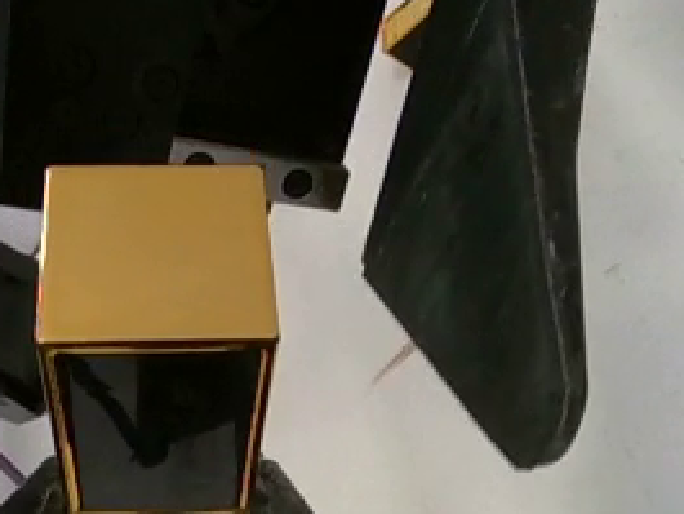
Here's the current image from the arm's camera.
(1) How far from the camera would you say pixel (x=398, y=81) is?
Solution: about 543 mm
(2) pixel (x=440, y=42) further from lens than the lipstick tube located at (x=150, y=259)
Write 1 for yes and 0 for no.
Solution: 1
(3) Not the pixel distance, the real one: how far is pixel (x=150, y=153) from the lipstick tube located at (x=150, y=259)?
Solution: about 83 mm
(4) please estimate depth for pixel (x=150, y=153)
Solution: about 182 mm
(5) Compare the depth of pixel (x=140, y=473) and pixel (x=241, y=3). Which is farther?
Solution: pixel (x=241, y=3)
